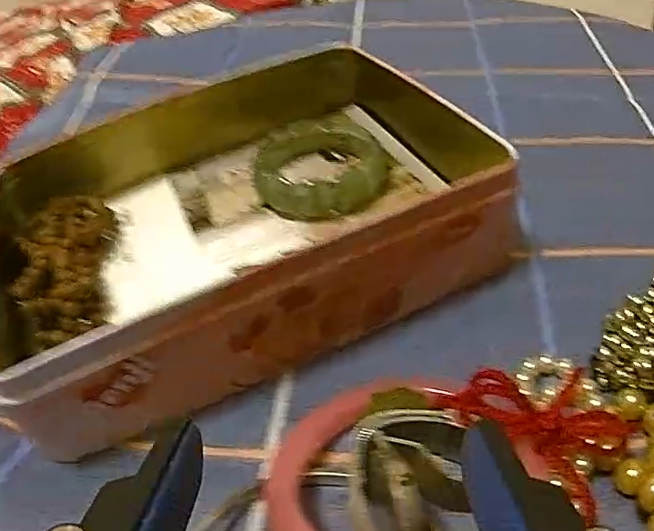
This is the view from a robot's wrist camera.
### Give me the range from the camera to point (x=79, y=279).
0.212 m

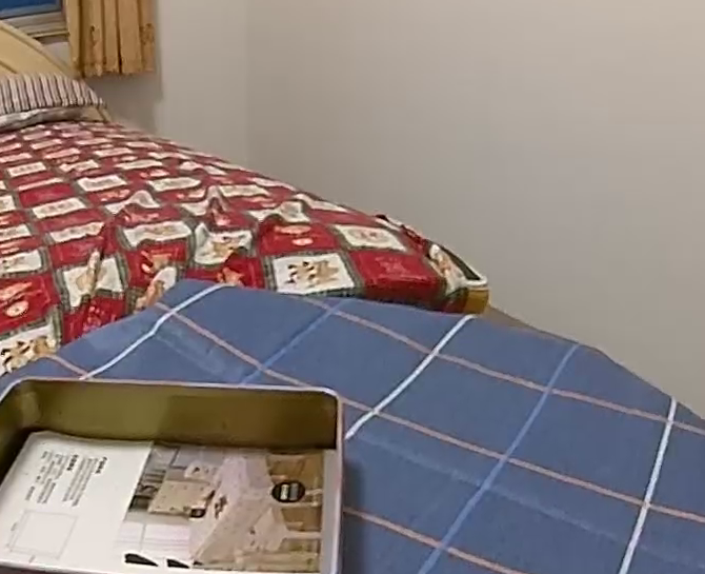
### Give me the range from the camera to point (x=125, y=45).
2.185 m

